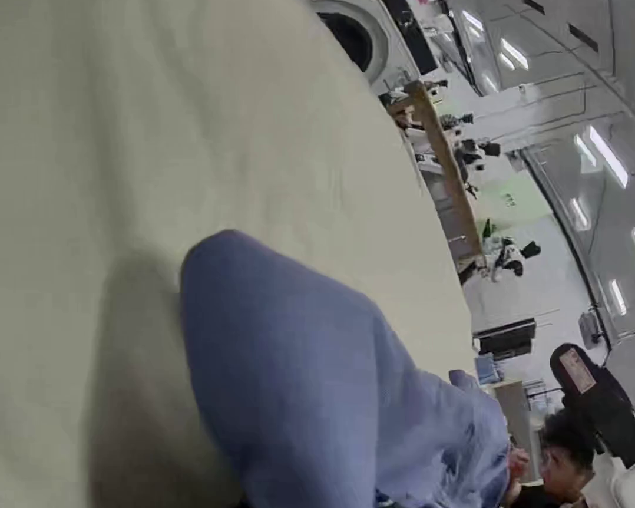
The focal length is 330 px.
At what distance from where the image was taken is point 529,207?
15.368ft

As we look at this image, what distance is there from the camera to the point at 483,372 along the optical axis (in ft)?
2.705

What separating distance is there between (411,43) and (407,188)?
35.87 inches

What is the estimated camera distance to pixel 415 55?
123.2cm

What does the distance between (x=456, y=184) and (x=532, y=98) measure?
5.921m

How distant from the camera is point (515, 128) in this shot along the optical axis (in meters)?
5.988

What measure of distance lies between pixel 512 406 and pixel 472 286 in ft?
7.030

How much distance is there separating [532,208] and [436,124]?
423.7cm

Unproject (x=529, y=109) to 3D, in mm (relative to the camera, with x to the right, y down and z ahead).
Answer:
(4184, -3171, 5663)

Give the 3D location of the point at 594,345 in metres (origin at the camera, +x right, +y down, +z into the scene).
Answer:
(7.218, 1.910, 6.569)

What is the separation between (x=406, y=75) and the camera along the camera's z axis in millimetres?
1311

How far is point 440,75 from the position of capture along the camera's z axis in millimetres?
6728

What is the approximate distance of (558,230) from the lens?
25.905 feet

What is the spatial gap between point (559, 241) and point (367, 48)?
910.8 centimetres

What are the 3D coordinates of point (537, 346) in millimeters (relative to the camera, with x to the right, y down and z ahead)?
(5401, 1970, 6845)

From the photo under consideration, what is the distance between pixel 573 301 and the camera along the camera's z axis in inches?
274.50

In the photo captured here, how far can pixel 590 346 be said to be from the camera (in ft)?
21.661
